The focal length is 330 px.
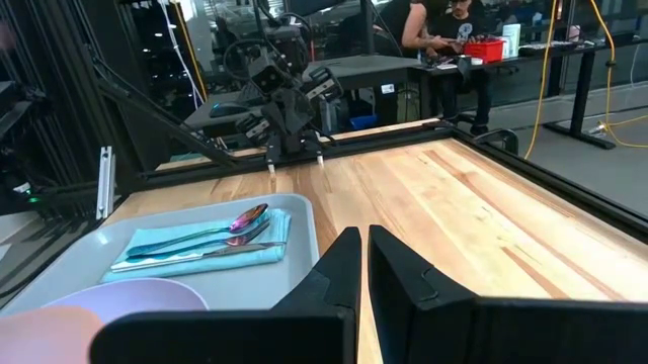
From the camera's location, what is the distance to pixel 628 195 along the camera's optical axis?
6.285 ft

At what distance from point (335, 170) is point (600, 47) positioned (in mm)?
2614

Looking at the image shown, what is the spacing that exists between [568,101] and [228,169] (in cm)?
379.9

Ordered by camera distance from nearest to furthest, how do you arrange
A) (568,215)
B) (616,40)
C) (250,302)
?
(250,302) → (568,215) → (616,40)

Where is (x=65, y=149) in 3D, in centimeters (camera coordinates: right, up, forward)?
(-175.0, 22.7, 214.4)

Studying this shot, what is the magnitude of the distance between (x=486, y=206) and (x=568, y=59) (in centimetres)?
405.6

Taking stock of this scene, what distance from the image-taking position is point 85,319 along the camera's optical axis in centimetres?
25.9

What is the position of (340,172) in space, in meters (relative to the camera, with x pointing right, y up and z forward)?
(0.021, 0.022, 0.656)

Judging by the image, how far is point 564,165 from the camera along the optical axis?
237.8cm

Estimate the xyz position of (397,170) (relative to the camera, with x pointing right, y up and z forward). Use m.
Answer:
(0.128, 0.025, 0.628)

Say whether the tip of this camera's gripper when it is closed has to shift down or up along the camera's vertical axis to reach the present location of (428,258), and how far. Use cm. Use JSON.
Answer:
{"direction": "down", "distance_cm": 6.8}

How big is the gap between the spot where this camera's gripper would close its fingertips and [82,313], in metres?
0.27

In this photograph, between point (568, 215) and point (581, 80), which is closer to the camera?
point (568, 215)

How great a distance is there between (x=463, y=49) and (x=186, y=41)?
251.7 cm

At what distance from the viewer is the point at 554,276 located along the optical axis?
0.33 m

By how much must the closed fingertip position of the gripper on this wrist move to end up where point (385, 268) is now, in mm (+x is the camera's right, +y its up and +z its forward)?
(2, -1, -34)

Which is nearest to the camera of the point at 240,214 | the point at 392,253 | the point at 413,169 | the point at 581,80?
the point at 392,253

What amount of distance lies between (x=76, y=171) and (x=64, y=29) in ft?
6.89

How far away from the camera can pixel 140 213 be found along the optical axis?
597mm

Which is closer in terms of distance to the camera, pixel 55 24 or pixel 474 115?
pixel 55 24

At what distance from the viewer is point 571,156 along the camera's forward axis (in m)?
2.50

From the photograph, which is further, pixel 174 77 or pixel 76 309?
pixel 174 77

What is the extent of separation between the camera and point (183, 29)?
3127mm

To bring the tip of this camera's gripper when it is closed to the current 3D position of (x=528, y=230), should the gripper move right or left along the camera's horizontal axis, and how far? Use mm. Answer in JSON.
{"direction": "right", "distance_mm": 232}

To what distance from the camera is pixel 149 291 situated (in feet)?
1.12

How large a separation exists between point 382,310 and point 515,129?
12.123 feet

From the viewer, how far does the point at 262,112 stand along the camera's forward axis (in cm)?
53.4
